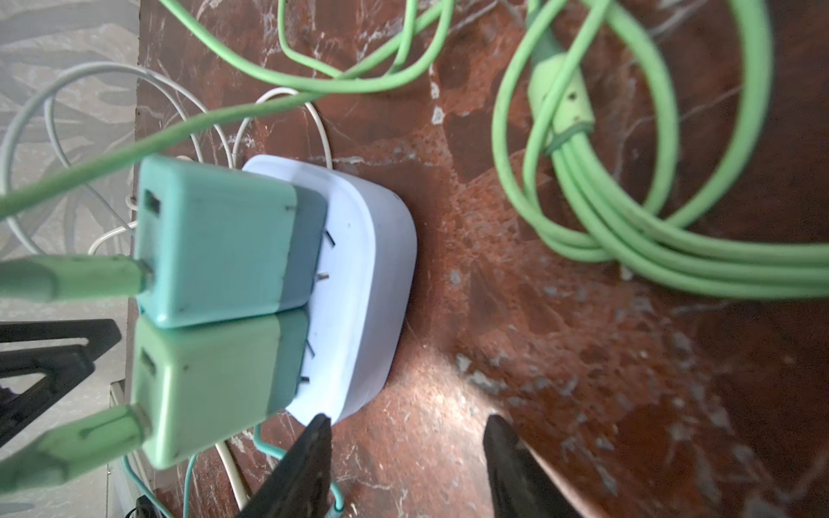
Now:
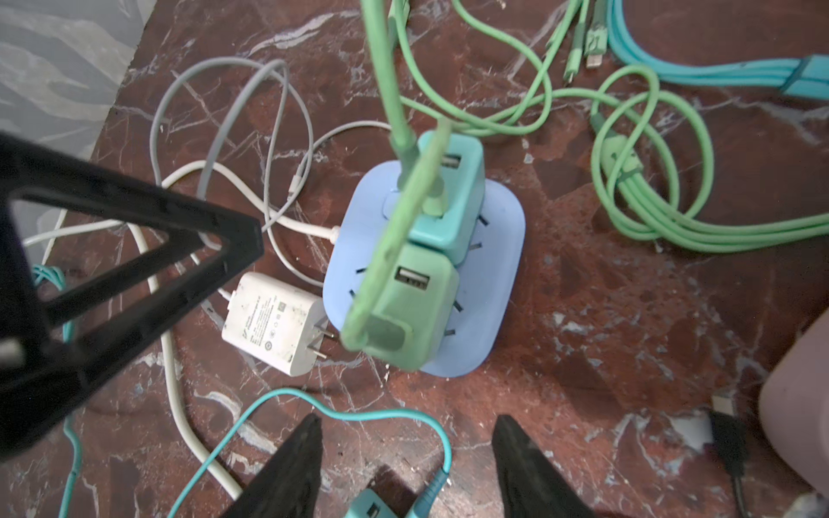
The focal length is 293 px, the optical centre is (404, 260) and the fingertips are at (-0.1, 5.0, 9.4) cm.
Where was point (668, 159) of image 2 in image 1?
[660, 89]
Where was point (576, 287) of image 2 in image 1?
[489, 323]
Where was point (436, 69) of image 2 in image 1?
out of view
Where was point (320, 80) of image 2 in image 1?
[242, 41]
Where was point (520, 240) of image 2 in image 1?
[378, 261]
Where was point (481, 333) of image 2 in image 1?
[333, 385]
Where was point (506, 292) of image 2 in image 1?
[353, 336]
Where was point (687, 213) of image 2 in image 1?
[676, 213]
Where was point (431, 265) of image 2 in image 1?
[155, 351]
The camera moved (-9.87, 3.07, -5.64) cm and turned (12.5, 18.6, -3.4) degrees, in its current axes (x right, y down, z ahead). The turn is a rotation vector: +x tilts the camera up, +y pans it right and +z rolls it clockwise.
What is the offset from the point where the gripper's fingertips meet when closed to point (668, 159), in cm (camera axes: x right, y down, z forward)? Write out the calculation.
In image 1: (660, 89)
Lens distortion: small
Corrected for the turn = (660, 89) rotated by (-12.5, -18.6, 3.4) degrees = (518, 197)
Parallax in x = 518 - 668 = -150 px
Pixels from centre = 518 - 404 = 114 px
Depth = (focal length * move right - pixels from centre * move ahead) / parallax = (293 * (-9.87) - 114 * (-5.64)) / (-150) = (-2891.91 - (-642.96)) / (-150) = -2248.95 / (-150) = 15.0 cm
Right of the camera: about 13.6 cm
Down from the camera: about -4.9 cm
Offset = (right, down, depth) - fingertips = (13.6, -4.9, 15.0) - (-0.1, 5.0, 9.4) = (13.7, -9.9, 5.6) cm
Between the fingers? no
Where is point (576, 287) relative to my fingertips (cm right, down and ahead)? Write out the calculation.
In image 1: (489, 323)
Lens distortion: small
Corrected for the turn = (489, 323) rotated by (-12.5, -18.6, 3.4) degrees = (388, 393)
Parallax in x = 388 - 576 = -188 px
Pixels from centre = 388 - 404 = -16 px
Depth = (focal length * move right - pixels from centre * move ahead) / parallax = (293 * (-9.87) - (-16) * (-5.64)) / (-188) = (-2891.91 - 90.24) / (-188) = -2982.15 / (-188) = 15.9 cm
Right of the camera = (x - centre x) * depth / focal length = (576 - 404) * 15.9 / 293 = 9.3 cm
Down from the camera = (y - centre y) * depth / focal length = (287 - 260) * 15.9 / 293 = 1.5 cm
Offset = (right, down, depth) - fingertips = (9.3, 1.5, 15.9) - (-0.1, 5.0, 9.4) = (9.4, -3.5, 6.5) cm
Between the fingers? no
